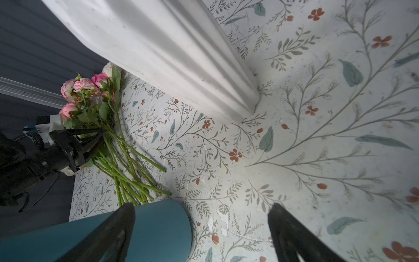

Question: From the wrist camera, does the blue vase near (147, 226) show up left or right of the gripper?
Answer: Hmm, left.

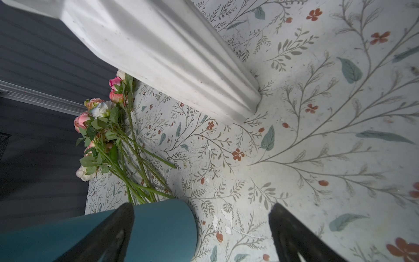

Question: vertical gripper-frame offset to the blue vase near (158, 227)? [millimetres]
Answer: Approximately 112 millimeters down.

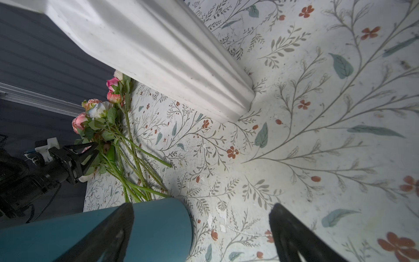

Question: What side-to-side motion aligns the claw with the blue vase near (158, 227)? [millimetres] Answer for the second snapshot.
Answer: 56 millimeters left or so.

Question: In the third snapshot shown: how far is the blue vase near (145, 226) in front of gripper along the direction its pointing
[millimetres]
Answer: Around 54 millimeters to go.

